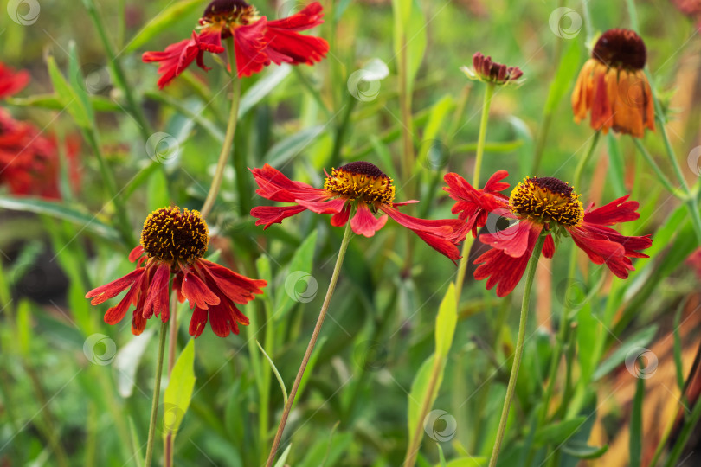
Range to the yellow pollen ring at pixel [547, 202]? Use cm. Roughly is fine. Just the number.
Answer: 24
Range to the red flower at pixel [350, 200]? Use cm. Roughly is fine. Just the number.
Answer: 24
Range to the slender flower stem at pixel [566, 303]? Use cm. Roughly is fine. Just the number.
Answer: 31
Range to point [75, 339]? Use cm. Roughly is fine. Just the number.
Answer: 40
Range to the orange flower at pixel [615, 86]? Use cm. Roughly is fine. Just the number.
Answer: 29
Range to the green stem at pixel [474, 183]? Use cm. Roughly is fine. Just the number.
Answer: 26
